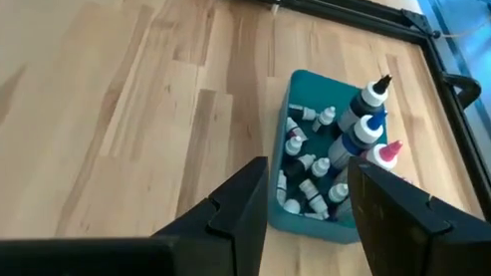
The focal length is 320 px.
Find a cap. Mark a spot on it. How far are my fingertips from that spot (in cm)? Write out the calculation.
Where the fingertips would meet: pixel (313, 168), depth: about 10.9 cm
Cap: pixel (389, 151), depth: about 30.9 cm
Forward = object depth - fingertip depth = 30.9 - 10.9 = 20.0 cm
Right of the fingertips: about 9.2 cm
Down from the fingertips: about 1.8 cm
Total distance = sqrt(forward^2 + right^2 + down^2) = sqrt(20.0^2 + 9.2^2 + 1.8^2) = 22.1 cm
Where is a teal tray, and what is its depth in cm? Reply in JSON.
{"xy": [317, 92], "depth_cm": 42.2}
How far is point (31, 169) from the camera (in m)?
0.30
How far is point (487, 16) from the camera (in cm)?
290.0
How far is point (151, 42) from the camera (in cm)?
43.4
